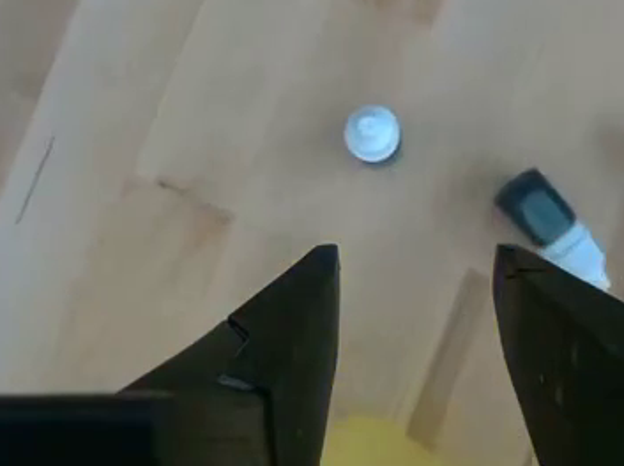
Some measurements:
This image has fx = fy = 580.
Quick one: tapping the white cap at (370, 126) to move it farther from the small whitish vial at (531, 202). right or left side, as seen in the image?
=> Right.
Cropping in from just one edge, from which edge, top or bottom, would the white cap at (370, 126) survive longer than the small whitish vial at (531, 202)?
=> Bottom.
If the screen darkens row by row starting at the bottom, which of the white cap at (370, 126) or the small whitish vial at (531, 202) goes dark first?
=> The small whitish vial.
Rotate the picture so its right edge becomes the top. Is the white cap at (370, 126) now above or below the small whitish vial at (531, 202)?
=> Below.
